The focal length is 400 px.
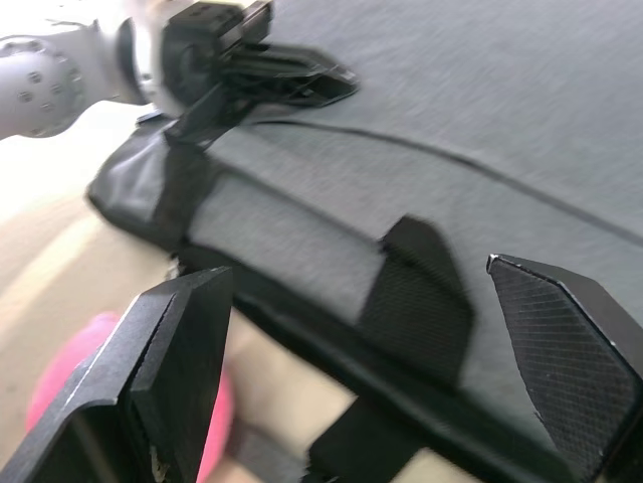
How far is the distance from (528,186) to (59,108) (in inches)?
10.59

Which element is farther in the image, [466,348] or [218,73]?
[218,73]

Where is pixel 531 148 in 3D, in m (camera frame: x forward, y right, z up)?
(0.199, 0.107, 0.048)

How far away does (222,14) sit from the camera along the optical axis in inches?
8.76

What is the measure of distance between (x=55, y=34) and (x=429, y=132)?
0.22 meters

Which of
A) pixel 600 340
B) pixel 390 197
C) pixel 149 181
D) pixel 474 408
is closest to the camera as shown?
pixel 600 340

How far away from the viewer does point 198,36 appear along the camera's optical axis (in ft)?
0.71

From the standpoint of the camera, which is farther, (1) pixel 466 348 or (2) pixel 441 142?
(2) pixel 441 142

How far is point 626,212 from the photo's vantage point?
0.552ft

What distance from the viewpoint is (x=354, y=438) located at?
0.17m

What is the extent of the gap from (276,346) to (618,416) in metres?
0.16

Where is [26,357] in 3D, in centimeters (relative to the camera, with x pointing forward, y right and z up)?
(24.6, -18.6, -7.3)

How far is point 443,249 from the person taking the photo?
16.6 centimetres

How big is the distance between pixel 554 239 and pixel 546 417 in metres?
0.11

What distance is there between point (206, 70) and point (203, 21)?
0.083ft

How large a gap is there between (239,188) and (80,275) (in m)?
0.15

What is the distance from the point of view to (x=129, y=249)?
0.916 ft

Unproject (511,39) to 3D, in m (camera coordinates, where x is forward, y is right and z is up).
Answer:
(0.249, 0.121, 0.129)

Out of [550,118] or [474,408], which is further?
[550,118]

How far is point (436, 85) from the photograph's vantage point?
0.24 meters

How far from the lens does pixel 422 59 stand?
0.26 metres

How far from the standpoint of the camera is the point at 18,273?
0.29 m

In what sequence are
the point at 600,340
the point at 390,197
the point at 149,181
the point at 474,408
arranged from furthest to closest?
the point at 149,181 > the point at 390,197 > the point at 474,408 > the point at 600,340
